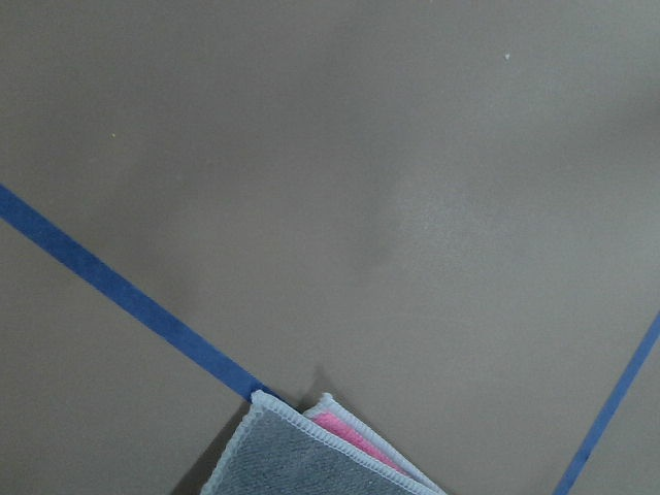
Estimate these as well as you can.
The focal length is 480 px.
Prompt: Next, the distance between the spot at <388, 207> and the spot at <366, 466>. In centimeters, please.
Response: About 12.8 centimeters, straight-line.

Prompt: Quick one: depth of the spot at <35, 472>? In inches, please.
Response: I'd estimate 7.6 inches.

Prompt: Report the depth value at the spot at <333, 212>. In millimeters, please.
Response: Roughly 229 millimeters from the viewpoint.

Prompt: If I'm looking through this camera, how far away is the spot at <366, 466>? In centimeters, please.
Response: Estimated at 23.6 centimeters.

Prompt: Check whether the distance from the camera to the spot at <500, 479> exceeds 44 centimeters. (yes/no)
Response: No.

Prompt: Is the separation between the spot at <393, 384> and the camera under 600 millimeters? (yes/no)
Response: Yes.

